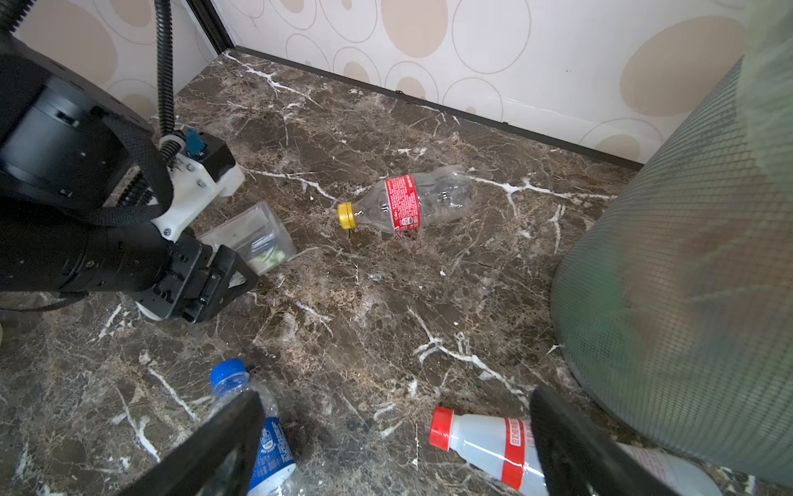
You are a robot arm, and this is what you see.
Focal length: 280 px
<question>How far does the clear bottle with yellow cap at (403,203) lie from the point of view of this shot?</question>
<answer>31.0 cm</answer>
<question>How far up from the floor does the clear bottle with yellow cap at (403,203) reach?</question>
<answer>6.1 cm</answer>
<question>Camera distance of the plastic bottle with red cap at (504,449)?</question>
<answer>22.3 cm</answer>
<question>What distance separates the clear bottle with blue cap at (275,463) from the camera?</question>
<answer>22.4 cm</answer>
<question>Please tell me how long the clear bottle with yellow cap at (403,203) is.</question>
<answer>16.5 cm</answer>
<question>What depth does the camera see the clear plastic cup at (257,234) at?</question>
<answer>30.8 cm</answer>
